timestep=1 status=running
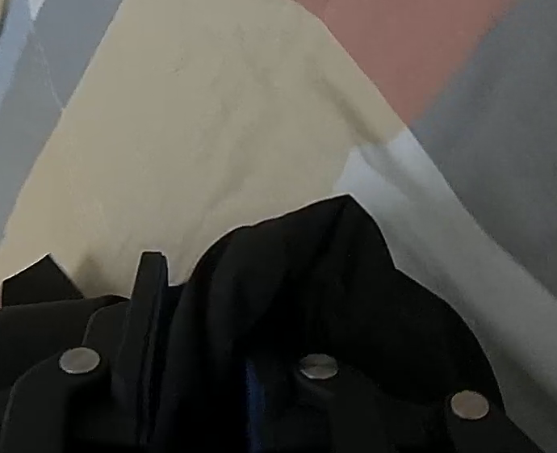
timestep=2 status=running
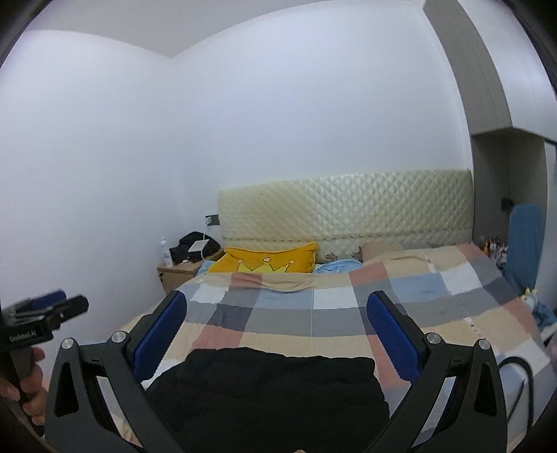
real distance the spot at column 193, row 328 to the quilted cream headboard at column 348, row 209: 101.9 cm
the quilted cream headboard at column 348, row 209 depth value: 119.9 cm
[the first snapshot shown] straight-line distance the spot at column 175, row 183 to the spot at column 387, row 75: 14.0 cm
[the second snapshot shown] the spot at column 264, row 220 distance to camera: 139.5 cm
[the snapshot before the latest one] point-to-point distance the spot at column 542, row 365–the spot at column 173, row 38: 26.0 cm
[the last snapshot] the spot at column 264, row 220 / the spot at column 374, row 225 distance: 69.1 cm
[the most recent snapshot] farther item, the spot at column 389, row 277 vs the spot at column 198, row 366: the spot at column 389, row 277
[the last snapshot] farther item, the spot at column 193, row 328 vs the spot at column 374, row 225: the spot at column 374, row 225
